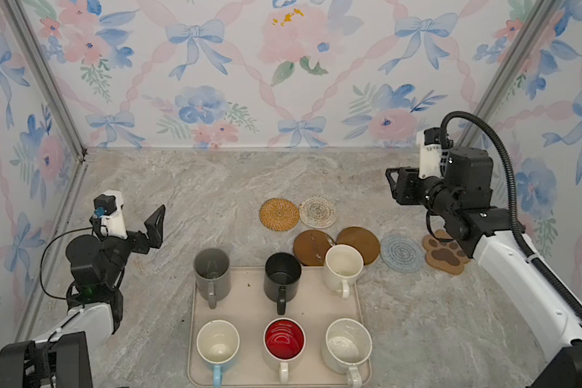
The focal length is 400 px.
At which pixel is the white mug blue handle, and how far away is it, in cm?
(217, 342), 84.7 cm
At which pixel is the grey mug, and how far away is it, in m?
(212, 265), 0.878 m
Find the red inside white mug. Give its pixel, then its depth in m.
(284, 338), 0.853 m
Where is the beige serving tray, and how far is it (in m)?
(315, 306), 0.925 m
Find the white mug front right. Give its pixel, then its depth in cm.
(347, 342), 85.2 cm
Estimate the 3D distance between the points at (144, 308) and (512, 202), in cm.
74.4
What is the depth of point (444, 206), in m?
0.67
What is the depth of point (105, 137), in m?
1.23
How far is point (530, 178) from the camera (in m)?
0.97
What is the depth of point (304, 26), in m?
0.97
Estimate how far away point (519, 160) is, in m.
1.01
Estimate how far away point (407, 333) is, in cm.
88.2
